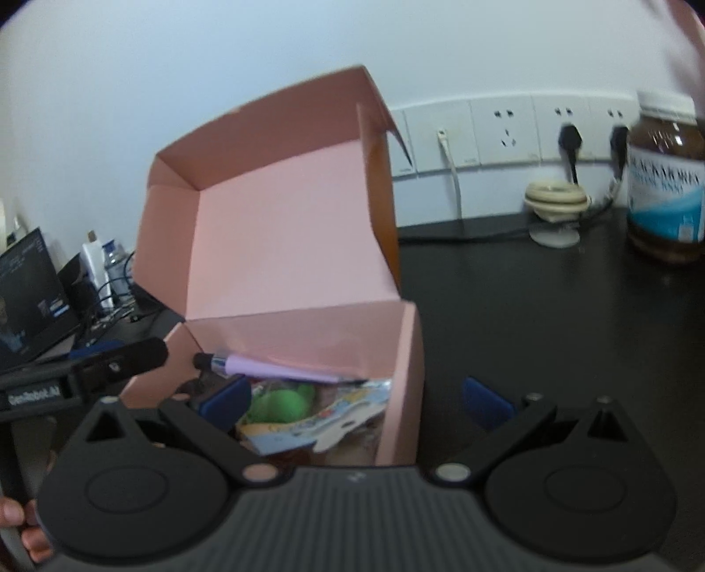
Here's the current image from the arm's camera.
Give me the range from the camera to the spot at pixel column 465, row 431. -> 15.9 centimetres
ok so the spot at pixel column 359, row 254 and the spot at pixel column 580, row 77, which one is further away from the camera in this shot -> The spot at pixel column 580, row 77
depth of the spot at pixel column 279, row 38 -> 33.4 centimetres
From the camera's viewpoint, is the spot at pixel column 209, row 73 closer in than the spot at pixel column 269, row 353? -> No
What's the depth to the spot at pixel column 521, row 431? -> 6.8 centimetres
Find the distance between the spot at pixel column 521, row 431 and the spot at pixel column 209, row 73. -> 55.6 centimetres
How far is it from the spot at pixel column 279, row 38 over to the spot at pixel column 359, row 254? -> 38.0 centimetres
